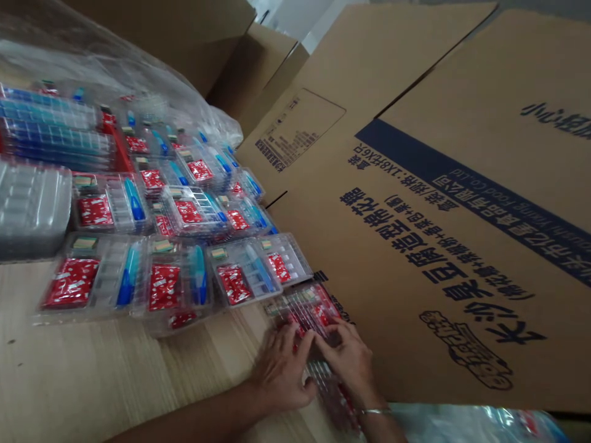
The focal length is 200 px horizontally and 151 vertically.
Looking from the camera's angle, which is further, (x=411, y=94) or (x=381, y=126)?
(x=411, y=94)

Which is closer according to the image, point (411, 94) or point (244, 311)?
point (244, 311)

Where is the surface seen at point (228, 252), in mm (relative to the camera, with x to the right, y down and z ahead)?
(-134, 84, 371)

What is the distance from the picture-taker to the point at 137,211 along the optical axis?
0.289m

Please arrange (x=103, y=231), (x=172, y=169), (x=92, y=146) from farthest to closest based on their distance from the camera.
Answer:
(x=172, y=169), (x=92, y=146), (x=103, y=231)

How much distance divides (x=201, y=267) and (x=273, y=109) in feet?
2.334

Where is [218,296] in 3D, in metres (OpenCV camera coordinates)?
(-0.137, 0.181, 0.329)

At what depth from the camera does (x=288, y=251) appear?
46.9 centimetres

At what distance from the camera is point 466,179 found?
402 mm

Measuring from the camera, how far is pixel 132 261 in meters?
0.252

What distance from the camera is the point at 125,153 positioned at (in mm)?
383

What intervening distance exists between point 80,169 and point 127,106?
0.414 m

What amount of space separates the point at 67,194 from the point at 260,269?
0.339 m

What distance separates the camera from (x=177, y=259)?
0.952 feet

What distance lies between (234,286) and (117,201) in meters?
0.297

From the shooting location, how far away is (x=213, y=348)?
12.10 inches

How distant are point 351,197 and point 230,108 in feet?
2.756

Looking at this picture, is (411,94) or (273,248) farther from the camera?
(411,94)

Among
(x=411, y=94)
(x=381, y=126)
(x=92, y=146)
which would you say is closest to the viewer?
(x=92, y=146)

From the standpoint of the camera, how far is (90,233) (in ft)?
0.779

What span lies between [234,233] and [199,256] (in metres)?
0.129

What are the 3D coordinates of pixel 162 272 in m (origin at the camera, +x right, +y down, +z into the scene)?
(-0.190, 0.099, 0.246)

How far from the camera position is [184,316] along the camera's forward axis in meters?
0.268
